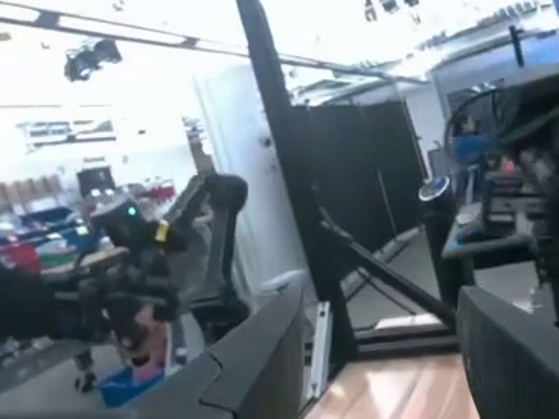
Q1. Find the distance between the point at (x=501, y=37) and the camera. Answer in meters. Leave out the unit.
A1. 4.39

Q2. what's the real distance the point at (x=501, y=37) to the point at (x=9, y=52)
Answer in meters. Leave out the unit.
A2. 4.19

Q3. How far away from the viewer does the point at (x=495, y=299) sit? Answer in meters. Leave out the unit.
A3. 0.09

